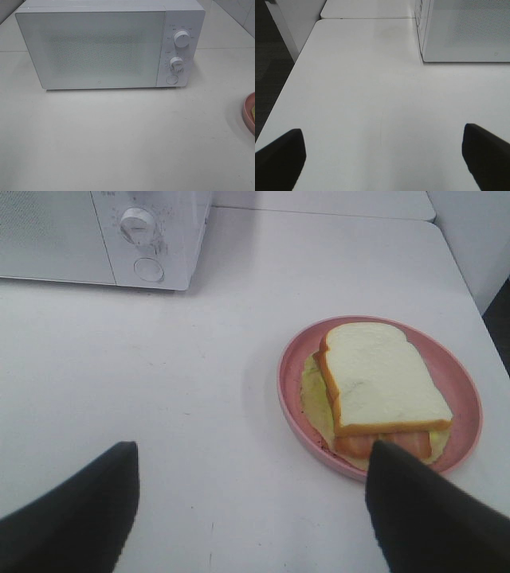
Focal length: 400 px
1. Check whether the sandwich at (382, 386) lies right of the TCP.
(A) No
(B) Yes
(B)
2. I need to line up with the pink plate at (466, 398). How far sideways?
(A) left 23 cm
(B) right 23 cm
(B)
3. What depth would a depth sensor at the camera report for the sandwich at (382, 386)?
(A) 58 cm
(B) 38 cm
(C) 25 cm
(B)
